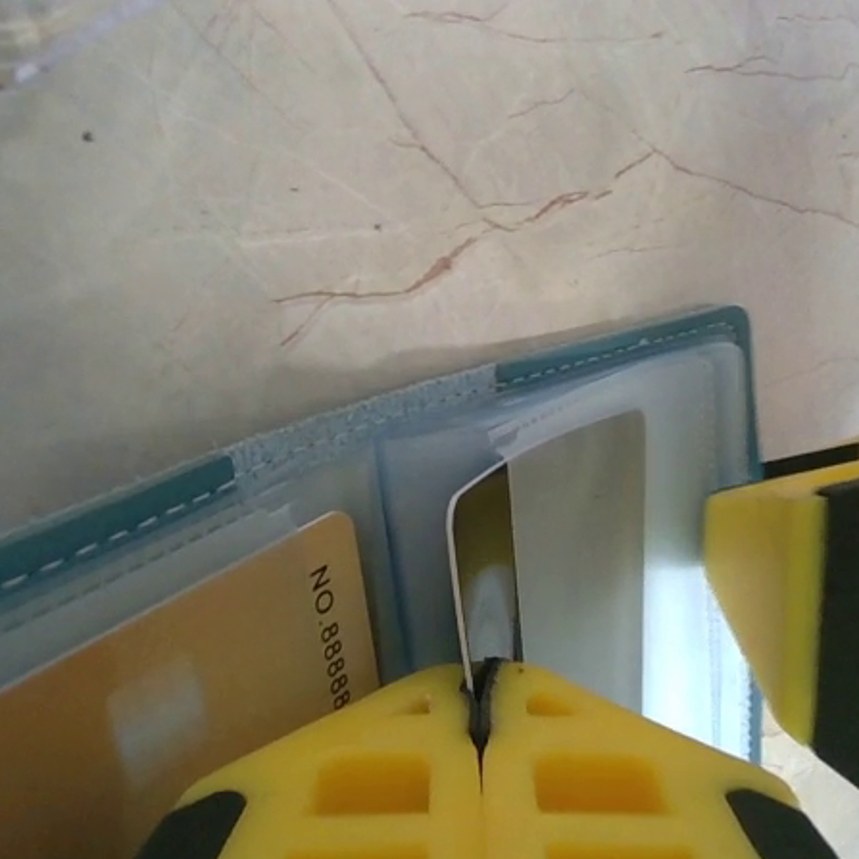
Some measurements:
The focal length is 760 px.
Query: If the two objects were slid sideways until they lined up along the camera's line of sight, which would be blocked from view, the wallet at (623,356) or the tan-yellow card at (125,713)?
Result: The wallet.
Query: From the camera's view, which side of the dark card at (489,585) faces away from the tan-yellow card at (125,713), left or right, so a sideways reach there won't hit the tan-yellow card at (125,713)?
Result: Right.
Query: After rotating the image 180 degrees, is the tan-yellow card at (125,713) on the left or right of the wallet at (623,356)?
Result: Right.
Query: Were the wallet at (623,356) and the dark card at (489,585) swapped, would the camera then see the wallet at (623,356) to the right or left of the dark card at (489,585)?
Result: Left.
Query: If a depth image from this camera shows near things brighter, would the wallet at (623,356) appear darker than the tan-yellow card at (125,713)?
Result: Yes.
